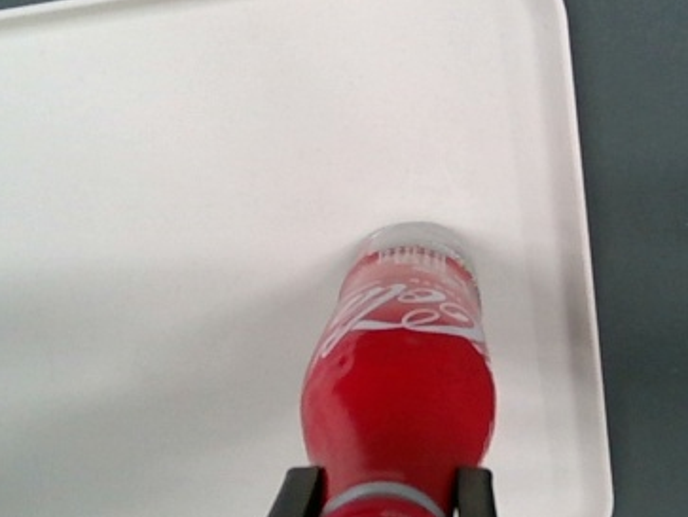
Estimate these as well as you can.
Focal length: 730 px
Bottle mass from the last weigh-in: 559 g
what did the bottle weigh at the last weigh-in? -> The bottle weighed 559 g.
camera to the coke bottle at (395,392) distance pls
(in cm) Reply in plain English. -> The camera is 16.8 centimeters from the coke bottle at (395,392).
So how far away from us is the tray at (95,279) in this picture, in cm? Reply in plain English. -> It's 31.3 centimeters away.
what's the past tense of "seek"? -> sought
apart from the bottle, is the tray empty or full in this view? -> The visible part of the tray is empty apart from the bottle.
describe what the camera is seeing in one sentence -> A red bottle with white script on its label is between the dark gripper fingers, over a plain white tray on a dark grey surface.
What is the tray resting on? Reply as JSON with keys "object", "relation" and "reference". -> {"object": "tray", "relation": "on", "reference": "dark grey surface"}
How far back from the lens is the spot at pixel (529,466), in cm? Reply in plain English. -> It's about 31.7 centimeters away.
